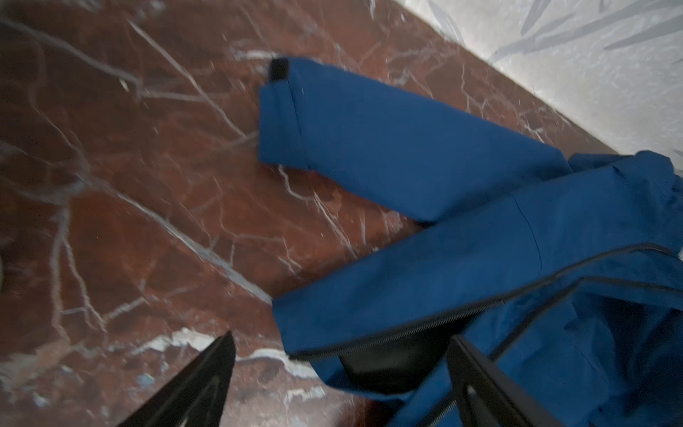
In its own frame, the gripper should go toward the sleeve at (411,153) by 9 cm to the right and 2 cm up.
Lining my fingers up with the zip at (494,301) takes a sideways move of 15 cm to the right.
In this image, the depth of the zip at (494,301) is roughly 23 cm.
